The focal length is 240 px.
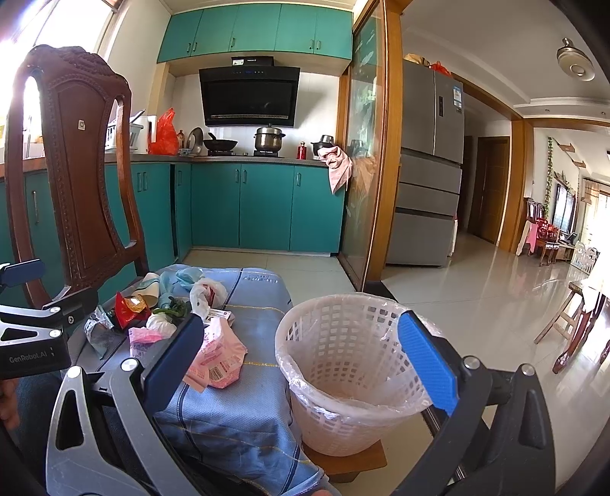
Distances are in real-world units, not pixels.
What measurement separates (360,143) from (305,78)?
1129mm

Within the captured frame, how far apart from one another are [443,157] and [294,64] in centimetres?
161.2

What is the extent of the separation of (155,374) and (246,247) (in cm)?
190.5

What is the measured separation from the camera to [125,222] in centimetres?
87.9

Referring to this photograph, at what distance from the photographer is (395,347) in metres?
0.410

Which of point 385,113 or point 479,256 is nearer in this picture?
point 385,113

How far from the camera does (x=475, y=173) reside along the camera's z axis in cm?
365.3

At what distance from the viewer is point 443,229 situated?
1.843m

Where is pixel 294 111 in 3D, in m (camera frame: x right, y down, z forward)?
(-0.068, -1.273, 1.935)

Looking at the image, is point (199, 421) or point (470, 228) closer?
point (199, 421)

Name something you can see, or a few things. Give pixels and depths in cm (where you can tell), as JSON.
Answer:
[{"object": "wooden stool", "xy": [343, 461]}, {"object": "white lattice bin", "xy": [343, 366], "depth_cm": 47.0}, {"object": "pink paper bag", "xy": [221, 356], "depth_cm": 28.4}]

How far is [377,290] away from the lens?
1.472 m

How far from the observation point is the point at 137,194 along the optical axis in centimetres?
96.7

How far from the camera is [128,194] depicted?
48.5 centimetres

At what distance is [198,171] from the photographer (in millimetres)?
1675

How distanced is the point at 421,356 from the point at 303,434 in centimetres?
35.6

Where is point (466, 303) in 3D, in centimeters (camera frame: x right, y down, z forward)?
(121.8, 41.0, 138.7)

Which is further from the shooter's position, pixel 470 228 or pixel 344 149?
pixel 470 228
